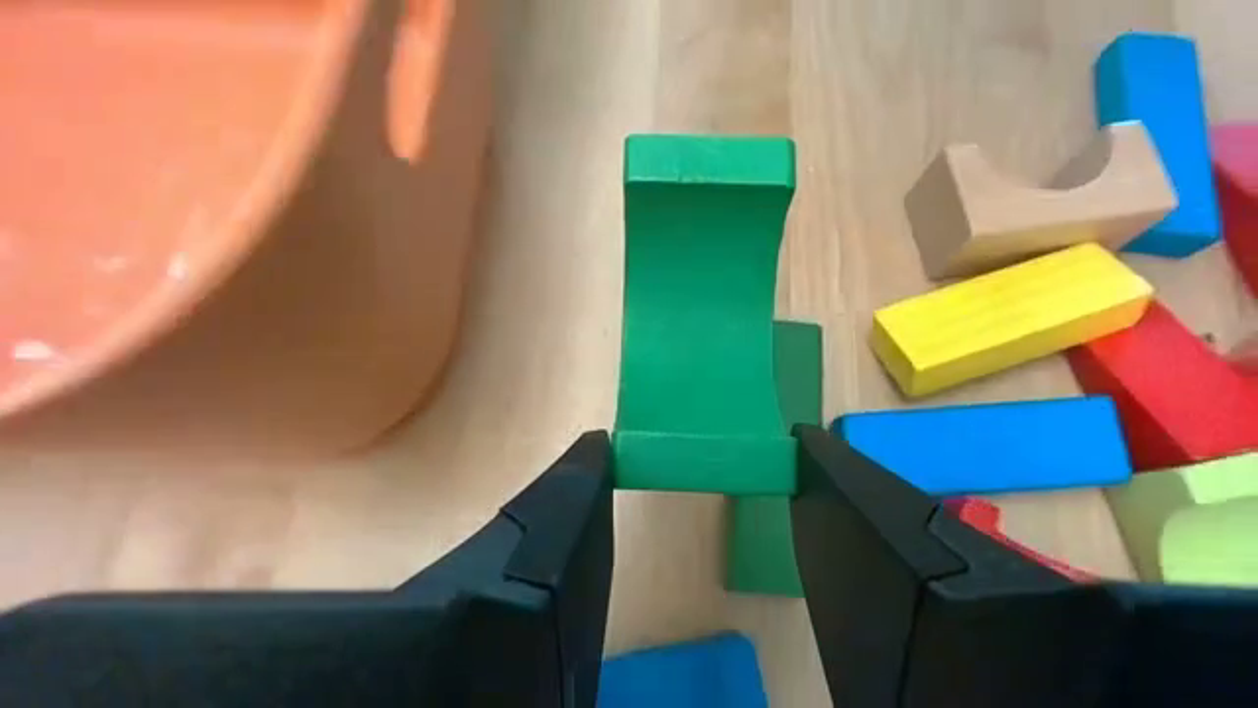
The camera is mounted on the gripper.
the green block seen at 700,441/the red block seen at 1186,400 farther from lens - the red block
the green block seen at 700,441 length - 59 millimetres
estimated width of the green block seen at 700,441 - 27 millimetres
